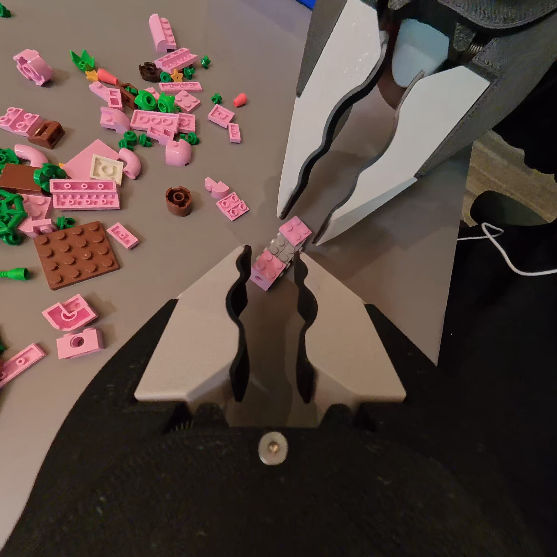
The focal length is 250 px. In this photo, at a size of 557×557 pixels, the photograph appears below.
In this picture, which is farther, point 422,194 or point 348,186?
point 422,194

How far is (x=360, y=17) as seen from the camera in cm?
10.5

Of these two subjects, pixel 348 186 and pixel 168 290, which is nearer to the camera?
pixel 168 290

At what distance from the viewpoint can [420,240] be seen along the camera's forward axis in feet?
0.72

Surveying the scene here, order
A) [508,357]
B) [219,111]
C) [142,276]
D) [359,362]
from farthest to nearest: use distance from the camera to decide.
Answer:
[219,111], [508,357], [142,276], [359,362]

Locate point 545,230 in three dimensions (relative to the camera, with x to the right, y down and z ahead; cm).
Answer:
(23.9, -4.3, 22.6)

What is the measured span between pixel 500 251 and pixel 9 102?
0.38m

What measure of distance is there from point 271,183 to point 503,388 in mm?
210

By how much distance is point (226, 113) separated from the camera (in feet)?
0.67

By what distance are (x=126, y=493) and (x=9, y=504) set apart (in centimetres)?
11.5

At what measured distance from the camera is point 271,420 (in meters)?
0.14

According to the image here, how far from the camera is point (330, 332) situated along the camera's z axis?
82mm

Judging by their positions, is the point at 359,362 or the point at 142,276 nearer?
the point at 359,362

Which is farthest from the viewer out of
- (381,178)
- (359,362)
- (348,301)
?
(381,178)

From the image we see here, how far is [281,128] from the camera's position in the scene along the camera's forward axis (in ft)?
0.72

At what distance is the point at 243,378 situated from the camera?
0.238 feet

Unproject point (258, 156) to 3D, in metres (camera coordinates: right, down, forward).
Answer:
(-0.016, -0.098, 0.201)

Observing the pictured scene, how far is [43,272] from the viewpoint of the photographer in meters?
0.13

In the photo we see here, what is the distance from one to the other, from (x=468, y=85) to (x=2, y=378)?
23.5cm

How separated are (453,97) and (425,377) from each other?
4.46 inches

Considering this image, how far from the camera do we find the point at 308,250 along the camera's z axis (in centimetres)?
18.5

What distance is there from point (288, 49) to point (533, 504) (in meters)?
0.40

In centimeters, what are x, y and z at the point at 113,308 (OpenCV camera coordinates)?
(-9.0, 1.6, 13.7)
